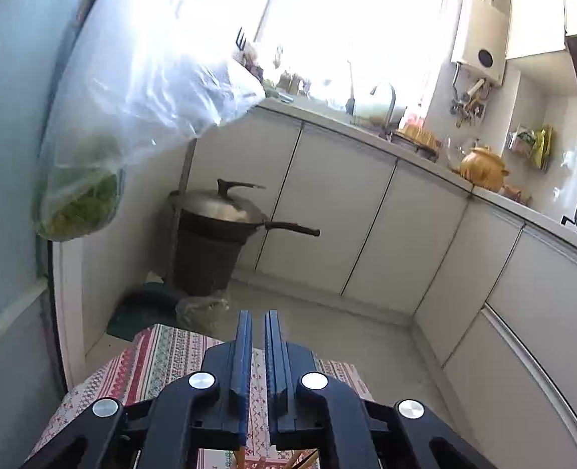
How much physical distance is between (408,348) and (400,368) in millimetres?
189

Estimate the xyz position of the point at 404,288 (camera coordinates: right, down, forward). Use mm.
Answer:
(551, 248, 1377)

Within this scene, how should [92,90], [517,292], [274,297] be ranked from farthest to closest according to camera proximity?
1. [274,297]
2. [517,292]
3. [92,90]

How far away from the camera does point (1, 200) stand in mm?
197

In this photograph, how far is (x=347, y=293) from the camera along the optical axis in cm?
138.6

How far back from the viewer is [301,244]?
1301 millimetres

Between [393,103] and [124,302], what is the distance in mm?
1543

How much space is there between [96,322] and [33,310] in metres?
0.50

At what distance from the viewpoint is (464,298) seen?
1.09 metres

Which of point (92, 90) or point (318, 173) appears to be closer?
point (92, 90)

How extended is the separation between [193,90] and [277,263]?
44.05 inches

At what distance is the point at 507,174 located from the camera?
1130 millimetres

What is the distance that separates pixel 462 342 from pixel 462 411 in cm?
27.1

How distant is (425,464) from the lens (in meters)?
0.04

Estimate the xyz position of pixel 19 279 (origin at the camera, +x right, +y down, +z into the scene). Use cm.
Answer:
(-30.6, 4.9, 25.2)

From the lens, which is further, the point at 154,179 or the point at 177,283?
the point at 177,283

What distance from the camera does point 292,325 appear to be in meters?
1.21

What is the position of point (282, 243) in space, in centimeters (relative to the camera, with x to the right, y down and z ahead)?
(-2.5, 3.8, 129.9)

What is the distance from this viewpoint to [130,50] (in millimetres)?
205

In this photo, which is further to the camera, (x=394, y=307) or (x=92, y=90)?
(x=394, y=307)

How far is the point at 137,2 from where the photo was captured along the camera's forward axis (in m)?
0.20

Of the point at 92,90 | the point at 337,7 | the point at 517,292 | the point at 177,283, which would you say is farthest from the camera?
the point at 337,7

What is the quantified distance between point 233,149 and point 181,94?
954 millimetres
